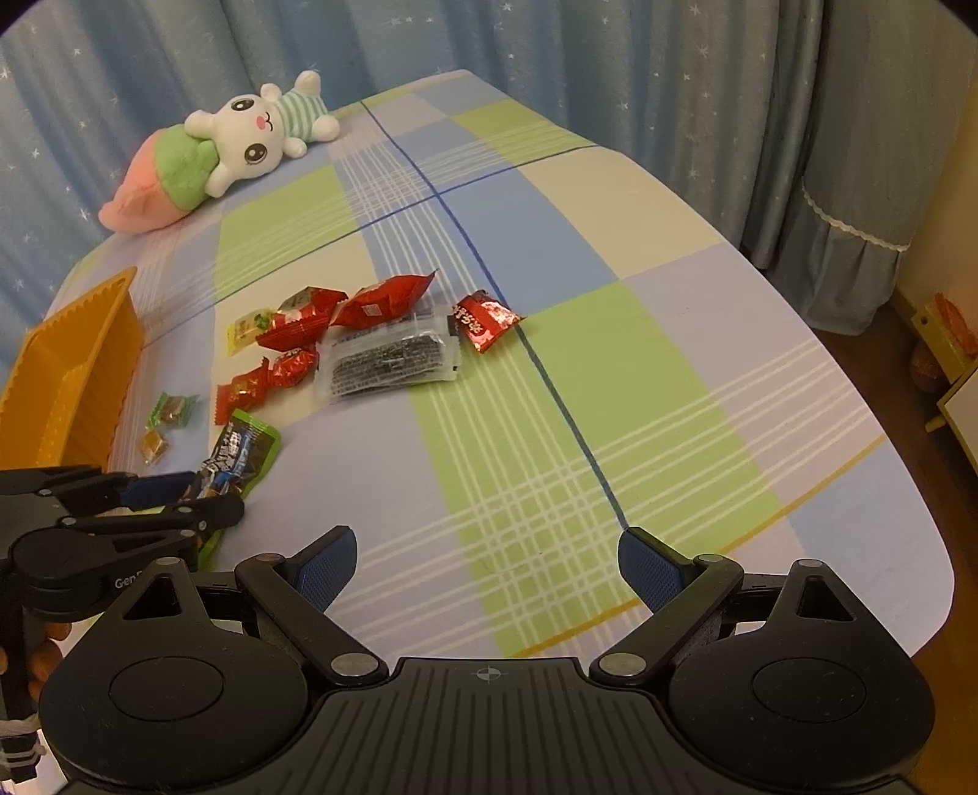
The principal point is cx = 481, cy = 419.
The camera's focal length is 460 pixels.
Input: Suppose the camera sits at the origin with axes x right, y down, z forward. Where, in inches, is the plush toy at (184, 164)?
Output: (-14.5, -12.4, 15.7)
